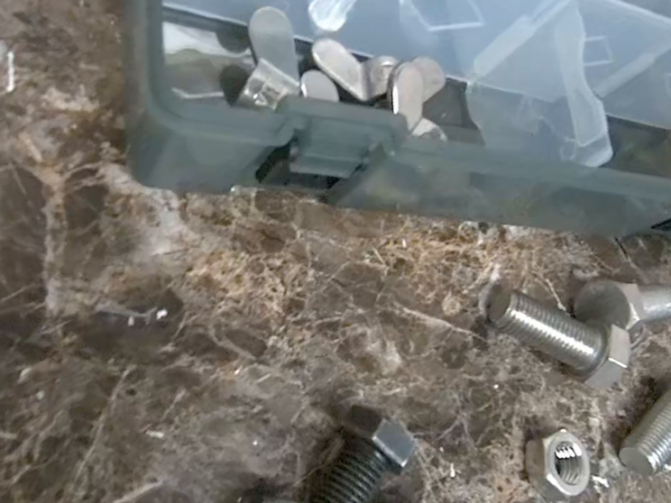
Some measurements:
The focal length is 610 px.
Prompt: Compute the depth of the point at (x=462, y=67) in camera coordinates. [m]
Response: Roughly 0.257 m.

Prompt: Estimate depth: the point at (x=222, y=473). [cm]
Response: Roughly 16.7 cm.

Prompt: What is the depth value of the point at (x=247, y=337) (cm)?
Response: Roughly 18.5 cm.

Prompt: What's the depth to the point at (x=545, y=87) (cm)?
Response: Roughly 23.1 cm.

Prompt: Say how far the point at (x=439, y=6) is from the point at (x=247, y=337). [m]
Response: Roughly 0.128 m.

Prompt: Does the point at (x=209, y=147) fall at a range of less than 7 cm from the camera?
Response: No.

